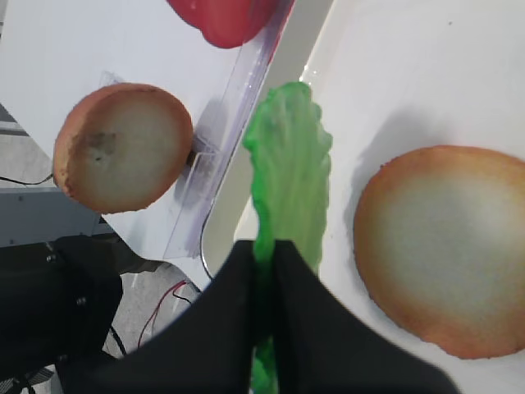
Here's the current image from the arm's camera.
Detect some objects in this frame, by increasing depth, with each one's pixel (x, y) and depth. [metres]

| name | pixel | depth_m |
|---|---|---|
| round bread bun | [439, 231] | 0.190 |
| white tray | [389, 80] | 0.221 |
| red plastic object | [225, 24] | 0.223 |
| round bread bun | [123, 146] | 0.260 |
| white tray | [54, 53] | 0.445 |

